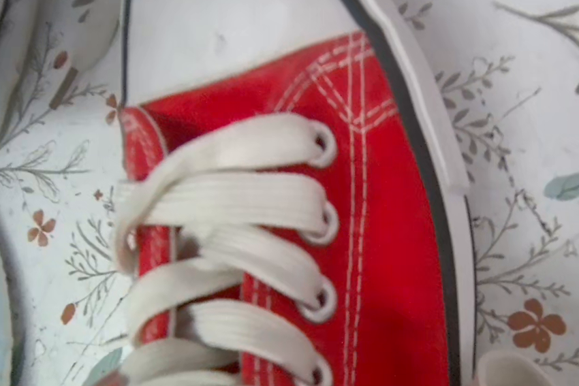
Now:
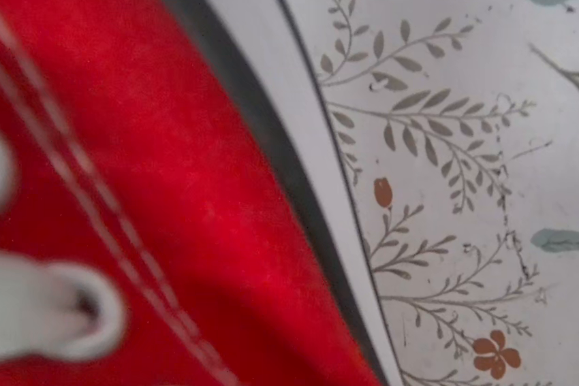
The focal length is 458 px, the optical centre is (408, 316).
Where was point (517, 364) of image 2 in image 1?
[562, 330]
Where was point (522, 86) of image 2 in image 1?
[495, 44]
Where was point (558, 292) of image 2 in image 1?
out of view
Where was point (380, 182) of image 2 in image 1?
hidden
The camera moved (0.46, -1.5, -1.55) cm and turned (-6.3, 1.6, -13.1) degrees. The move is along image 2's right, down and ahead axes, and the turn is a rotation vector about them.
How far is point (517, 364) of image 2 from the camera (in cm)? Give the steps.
In image 1: (562, 330)
Lens distortion: small
Without the rotation = (562, 330) rotated by (6.3, -1.6, 13.1) degrees = (546, 313)
Parallax in y = 313 − 364 = -51 px
Pixels from centre = 313 − 316 = -3 px
Depth = (focal length × move down − pixels from centre × move ahead) ÷ parallax = (458 × (-1.5) − (-3) × (-1.55)) ÷ (-51) = (-687 − 4.65) ÷ (-51) = -691.65 ÷ (-51) = 13.6 cm
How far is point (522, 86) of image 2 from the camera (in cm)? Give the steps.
In image 1: (495, 44)
Lens distortion: small, but non-square pixels can throw off triangulation
Depth ≈ 14.4 cm
